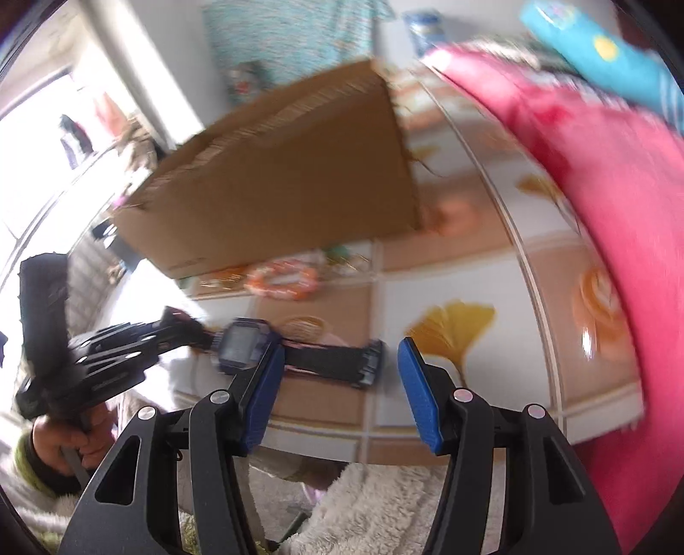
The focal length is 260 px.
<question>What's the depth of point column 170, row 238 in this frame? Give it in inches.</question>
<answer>Roughly 8 in from the viewpoint.</answer>
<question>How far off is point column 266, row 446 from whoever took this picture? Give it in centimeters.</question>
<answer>The depth is 13 cm.</answer>
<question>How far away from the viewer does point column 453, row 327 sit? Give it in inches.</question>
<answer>It's 5 in away.</answer>
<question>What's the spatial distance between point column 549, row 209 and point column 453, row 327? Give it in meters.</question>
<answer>approx 0.12 m</answer>
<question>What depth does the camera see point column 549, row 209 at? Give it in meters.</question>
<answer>The camera is 0.14 m from point column 549, row 209.</answer>
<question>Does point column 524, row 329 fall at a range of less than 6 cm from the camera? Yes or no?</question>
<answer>No</answer>
